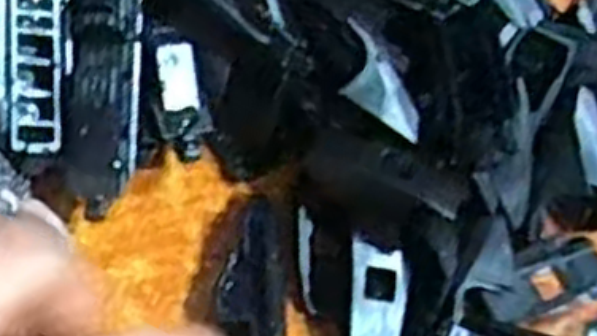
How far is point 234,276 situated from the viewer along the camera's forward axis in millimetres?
279

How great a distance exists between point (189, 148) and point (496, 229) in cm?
8.6

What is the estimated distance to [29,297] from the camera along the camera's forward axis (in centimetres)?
20.2

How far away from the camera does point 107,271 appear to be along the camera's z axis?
0.945 ft

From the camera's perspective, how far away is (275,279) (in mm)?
272

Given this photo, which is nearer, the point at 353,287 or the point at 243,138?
the point at 353,287

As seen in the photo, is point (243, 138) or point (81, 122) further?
point (243, 138)

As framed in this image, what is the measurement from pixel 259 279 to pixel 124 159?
4.8 cm

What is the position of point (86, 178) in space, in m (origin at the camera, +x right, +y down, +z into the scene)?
(-0.055, 0.003, 0.274)

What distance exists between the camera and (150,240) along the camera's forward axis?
0.972ft

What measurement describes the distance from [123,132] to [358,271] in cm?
7.2

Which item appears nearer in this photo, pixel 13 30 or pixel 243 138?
pixel 13 30

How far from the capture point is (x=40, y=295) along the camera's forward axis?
8.11 inches

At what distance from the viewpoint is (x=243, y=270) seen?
0.278 meters

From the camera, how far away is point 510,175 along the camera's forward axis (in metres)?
0.291

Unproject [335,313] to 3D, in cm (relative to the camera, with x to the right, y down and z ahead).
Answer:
(1.0, 3.8, 28.1)

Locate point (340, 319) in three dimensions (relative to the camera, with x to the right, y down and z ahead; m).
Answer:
(0.011, 0.040, 0.279)

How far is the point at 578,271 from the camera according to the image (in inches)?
12.03

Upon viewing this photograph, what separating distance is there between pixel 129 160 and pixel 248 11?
5.1 cm

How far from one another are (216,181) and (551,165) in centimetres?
9.5

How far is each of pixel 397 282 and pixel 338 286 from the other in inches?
0.61
